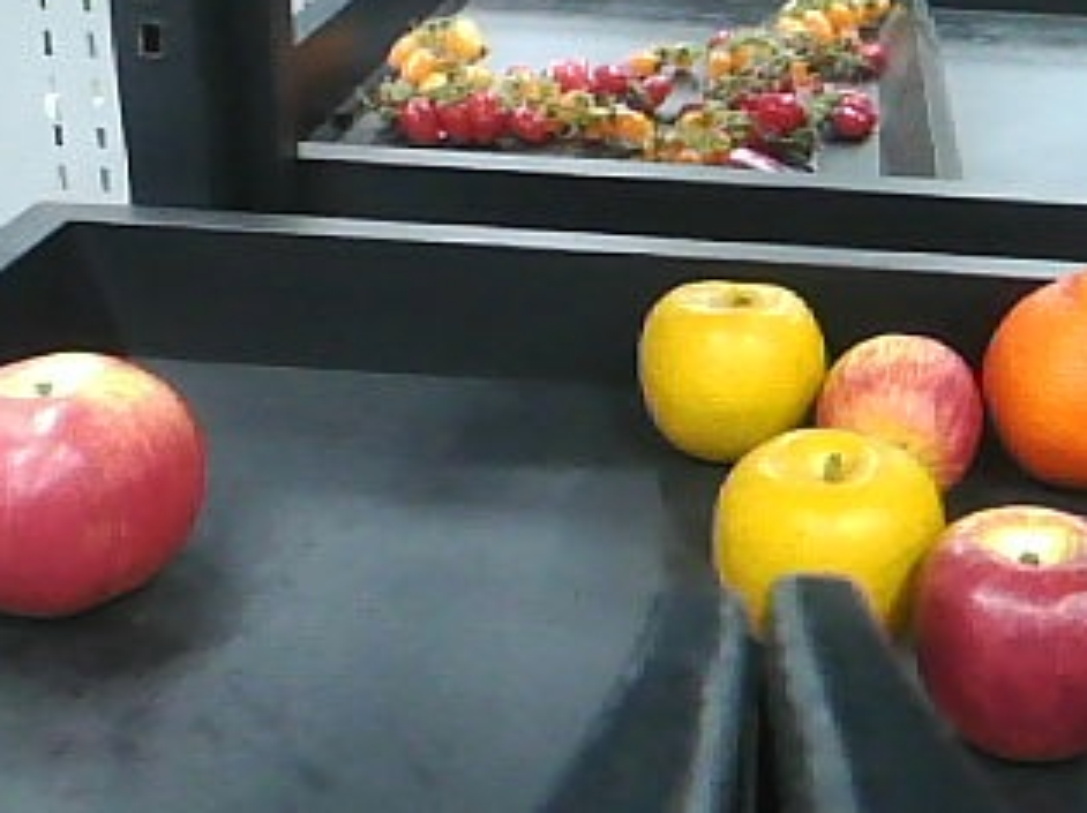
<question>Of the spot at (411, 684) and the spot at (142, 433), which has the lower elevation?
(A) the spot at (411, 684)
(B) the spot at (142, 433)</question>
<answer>(A)</answer>
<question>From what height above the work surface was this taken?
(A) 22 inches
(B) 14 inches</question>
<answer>(B)</answer>
